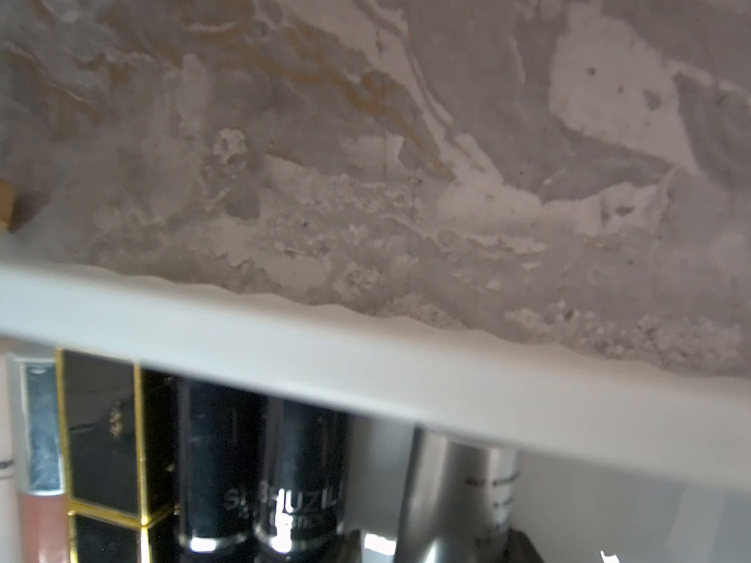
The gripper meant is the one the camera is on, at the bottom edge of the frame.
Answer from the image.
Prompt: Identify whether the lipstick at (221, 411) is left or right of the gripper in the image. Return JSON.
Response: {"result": "left"}

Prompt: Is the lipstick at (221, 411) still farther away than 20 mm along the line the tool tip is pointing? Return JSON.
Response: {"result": false}

